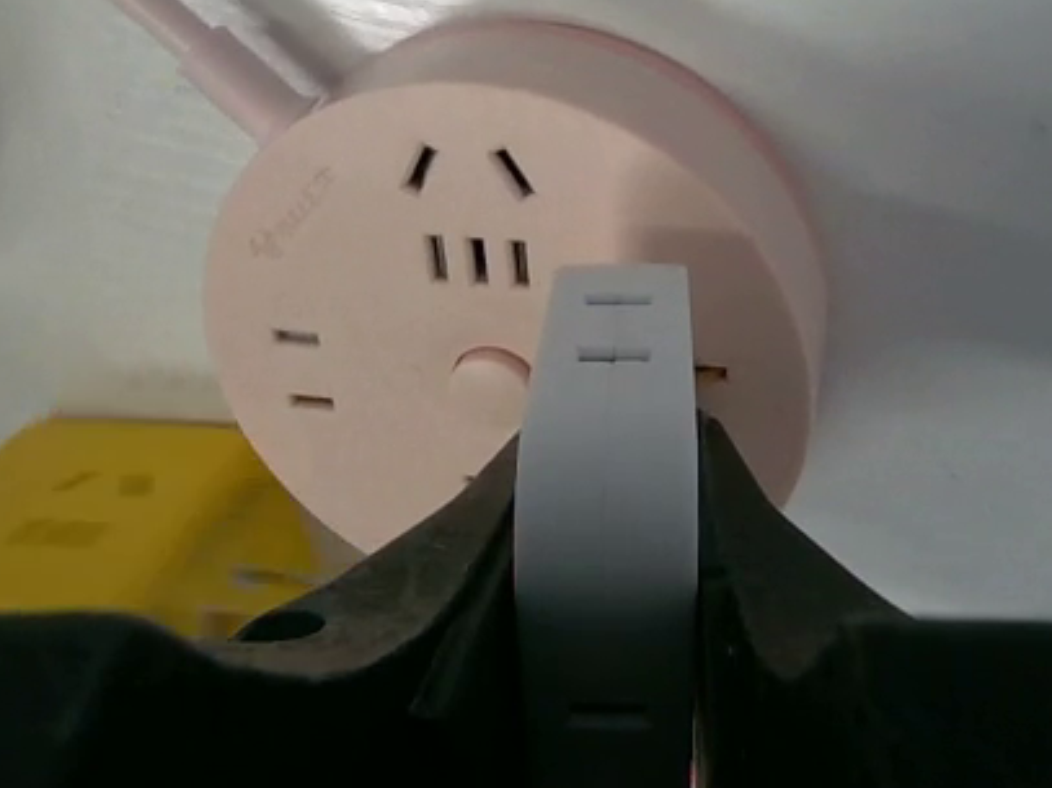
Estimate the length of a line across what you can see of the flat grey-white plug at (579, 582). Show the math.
Actual size ≈ 1.6 cm
Endpoints: (515, 582), (696, 582)
Apparent size = 696 − 515 = 181 px
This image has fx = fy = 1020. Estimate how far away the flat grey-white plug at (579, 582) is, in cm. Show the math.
Depth = focal length × actual size / apparent size = 1020 × 1.6 / 181 = 9.0 cm
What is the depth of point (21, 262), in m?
0.202
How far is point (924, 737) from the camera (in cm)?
3.1
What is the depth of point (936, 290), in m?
0.168
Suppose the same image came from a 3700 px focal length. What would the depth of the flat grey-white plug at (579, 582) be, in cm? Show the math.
Depth = focal length × actual size / apparent size = 3700 × 1.6 / 181 = 32.7 cm
